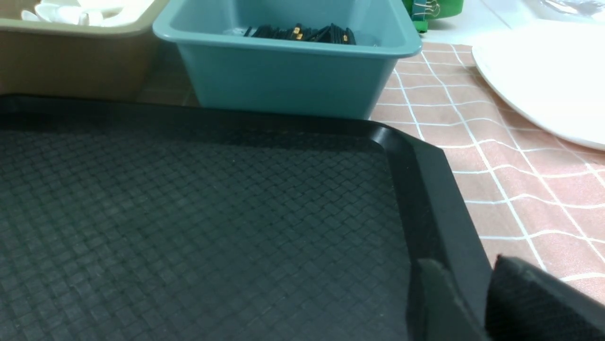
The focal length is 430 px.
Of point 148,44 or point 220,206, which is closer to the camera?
point 220,206

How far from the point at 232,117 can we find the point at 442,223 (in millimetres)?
216

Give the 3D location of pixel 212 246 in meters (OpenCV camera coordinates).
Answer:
(-0.065, 0.045, 0.285)

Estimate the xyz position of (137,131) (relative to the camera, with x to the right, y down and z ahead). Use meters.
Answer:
(-0.154, -0.041, 0.382)

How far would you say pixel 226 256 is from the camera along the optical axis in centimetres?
27.8

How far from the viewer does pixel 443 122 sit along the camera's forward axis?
43.5cm

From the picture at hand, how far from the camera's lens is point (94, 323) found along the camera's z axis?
23.8 cm

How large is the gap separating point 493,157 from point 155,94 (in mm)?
334

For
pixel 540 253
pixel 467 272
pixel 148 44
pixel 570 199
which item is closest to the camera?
pixel 467 272

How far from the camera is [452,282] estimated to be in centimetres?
9.6

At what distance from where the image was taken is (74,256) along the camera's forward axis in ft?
0.89

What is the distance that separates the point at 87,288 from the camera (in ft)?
0.83

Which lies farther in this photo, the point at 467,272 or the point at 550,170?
the point at 550,170

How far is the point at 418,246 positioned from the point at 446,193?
4.7 centimetres

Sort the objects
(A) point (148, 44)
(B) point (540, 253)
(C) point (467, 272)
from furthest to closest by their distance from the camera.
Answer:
(A) point (148, 44) > (B) point (540, 253) > (C) point (467, 272)

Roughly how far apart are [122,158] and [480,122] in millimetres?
337

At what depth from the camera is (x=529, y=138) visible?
41.4 cm

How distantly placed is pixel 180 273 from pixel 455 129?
0.29 meters

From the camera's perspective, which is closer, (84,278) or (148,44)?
(84,278)

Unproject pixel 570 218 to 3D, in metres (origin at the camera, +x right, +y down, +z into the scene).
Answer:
(0.197, 0.031, 0.328)

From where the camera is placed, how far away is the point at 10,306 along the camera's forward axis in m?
0.24

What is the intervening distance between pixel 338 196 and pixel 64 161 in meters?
0.22

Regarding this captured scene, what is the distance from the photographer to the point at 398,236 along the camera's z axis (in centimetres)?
30.1
